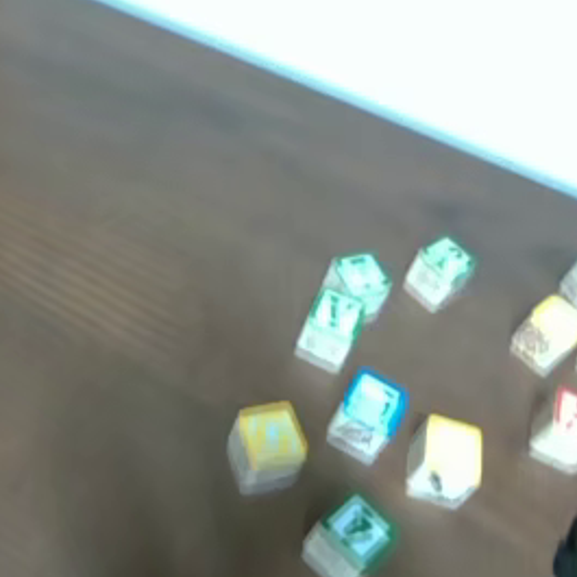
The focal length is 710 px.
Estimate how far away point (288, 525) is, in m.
0.363
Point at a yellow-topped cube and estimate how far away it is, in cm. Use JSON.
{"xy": [445, 453], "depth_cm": 37.1}
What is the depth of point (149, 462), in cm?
37.3
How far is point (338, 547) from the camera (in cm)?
33.0
